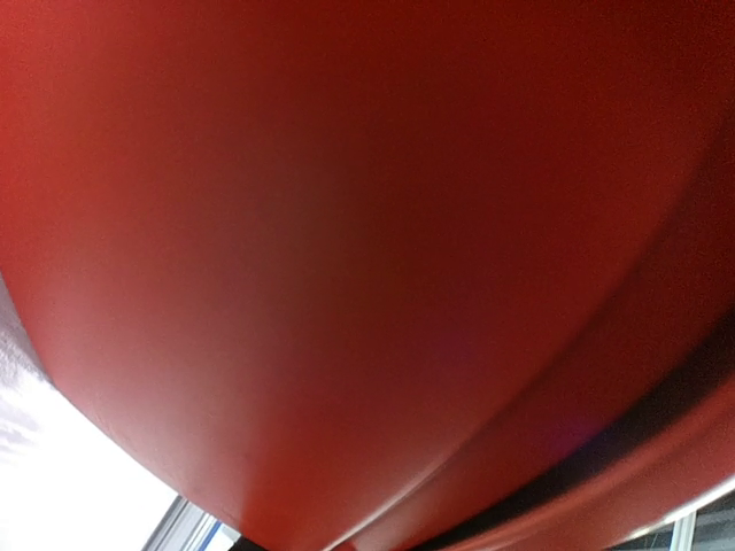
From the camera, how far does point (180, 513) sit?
0.563 ft

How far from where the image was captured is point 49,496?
0.187 ft

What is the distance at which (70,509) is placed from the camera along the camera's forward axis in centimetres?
6.7
